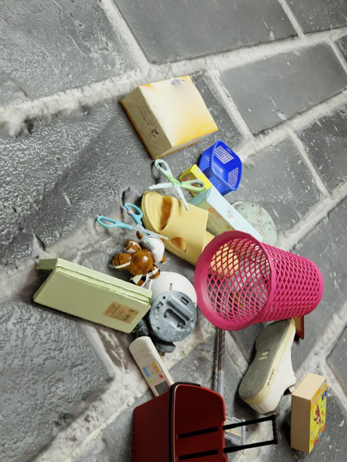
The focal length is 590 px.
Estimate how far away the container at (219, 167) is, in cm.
133.9
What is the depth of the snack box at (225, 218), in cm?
125.4
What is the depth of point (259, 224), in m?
1.355
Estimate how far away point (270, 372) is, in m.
1.147
